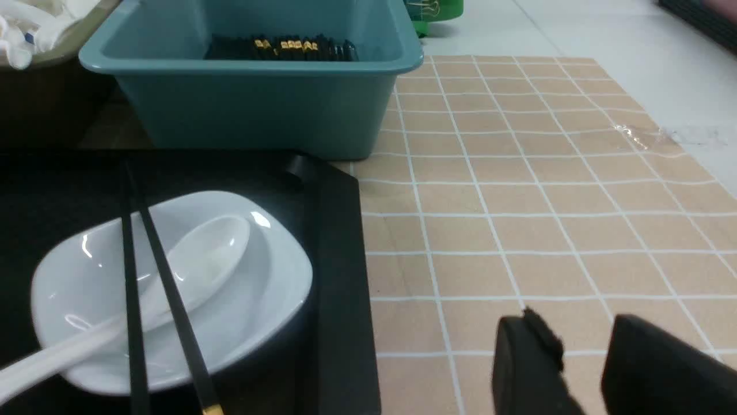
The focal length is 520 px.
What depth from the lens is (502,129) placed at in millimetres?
466

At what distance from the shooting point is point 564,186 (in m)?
0.40

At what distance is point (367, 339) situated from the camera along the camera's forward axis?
24.2 cm

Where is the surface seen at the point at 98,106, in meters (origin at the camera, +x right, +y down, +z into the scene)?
(-0.234, -0.092, 0.437)

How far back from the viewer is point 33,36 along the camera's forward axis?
0.37m

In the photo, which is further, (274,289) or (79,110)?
(79,110)

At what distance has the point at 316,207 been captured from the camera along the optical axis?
1.052 ft

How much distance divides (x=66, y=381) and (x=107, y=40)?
0.738 ft

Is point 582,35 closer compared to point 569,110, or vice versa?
point 569,110

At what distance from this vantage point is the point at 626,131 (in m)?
0.47

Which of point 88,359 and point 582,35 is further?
point 582,35

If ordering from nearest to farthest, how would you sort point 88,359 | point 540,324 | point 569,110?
1. point 540,324
2. point 88,359
3. point 569,110

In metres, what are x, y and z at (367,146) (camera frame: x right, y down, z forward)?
(-0.009, -0.055, 0.408)

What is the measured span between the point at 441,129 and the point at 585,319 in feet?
0.73

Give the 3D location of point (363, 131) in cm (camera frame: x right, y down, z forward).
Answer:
(-1.2, -6.5, 39.2)

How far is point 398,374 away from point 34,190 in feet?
0.93

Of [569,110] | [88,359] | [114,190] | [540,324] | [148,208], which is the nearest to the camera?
[540,324]

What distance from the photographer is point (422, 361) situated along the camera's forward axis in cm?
27.1

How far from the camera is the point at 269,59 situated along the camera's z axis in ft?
1.76

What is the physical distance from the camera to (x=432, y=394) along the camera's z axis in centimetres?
25.5

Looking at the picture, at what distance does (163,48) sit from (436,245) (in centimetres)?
29.7

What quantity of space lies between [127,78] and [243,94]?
72 mm

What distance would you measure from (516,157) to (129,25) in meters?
0.32
